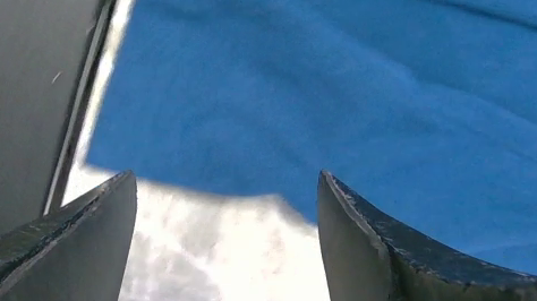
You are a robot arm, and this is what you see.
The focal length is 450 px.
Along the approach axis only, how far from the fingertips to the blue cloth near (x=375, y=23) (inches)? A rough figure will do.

4

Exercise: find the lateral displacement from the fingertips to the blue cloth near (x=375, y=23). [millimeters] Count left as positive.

-70

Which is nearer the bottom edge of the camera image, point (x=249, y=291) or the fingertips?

point (x=249, y=291)

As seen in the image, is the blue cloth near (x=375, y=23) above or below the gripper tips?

above

